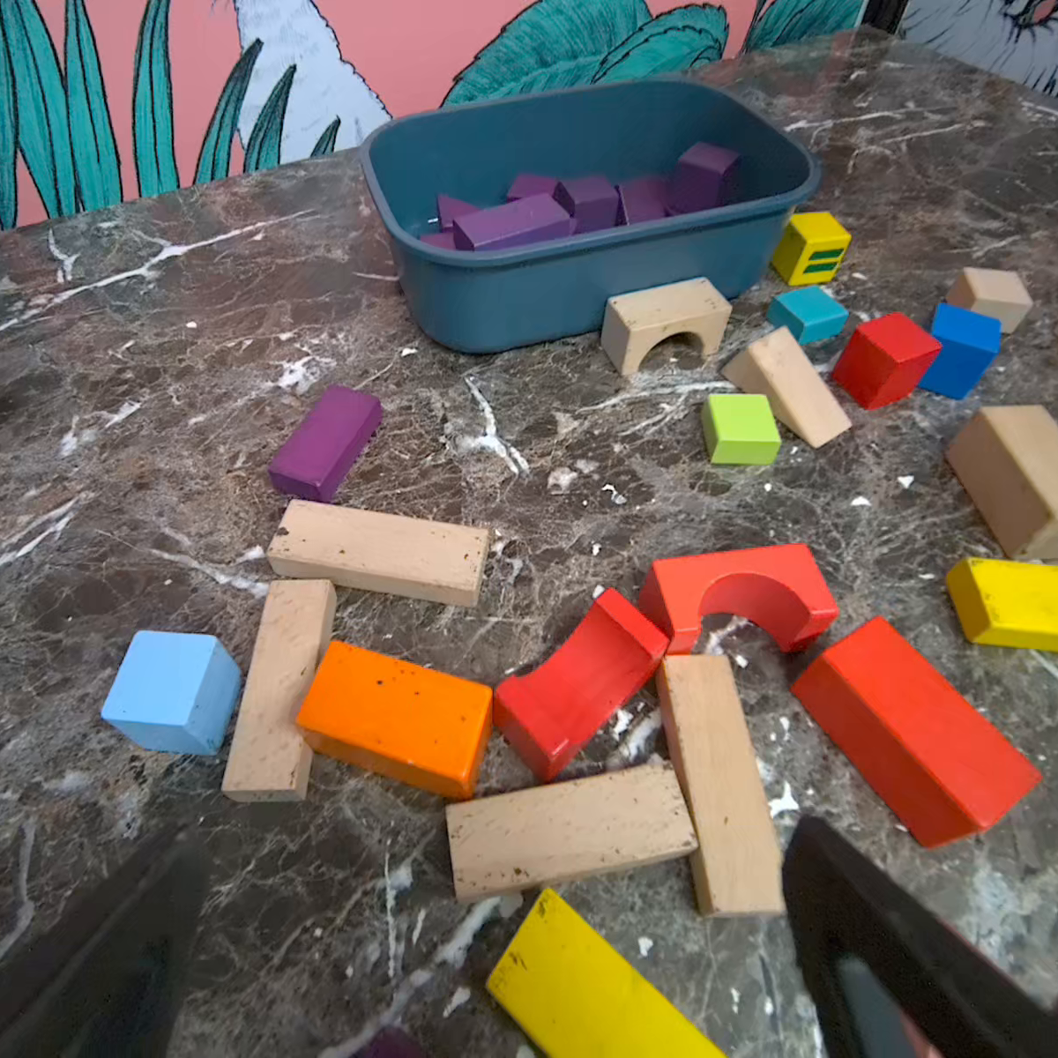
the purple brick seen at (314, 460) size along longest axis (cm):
6.1
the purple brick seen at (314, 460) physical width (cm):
3.2
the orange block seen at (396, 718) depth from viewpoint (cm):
19.0
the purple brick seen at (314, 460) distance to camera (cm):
27.5
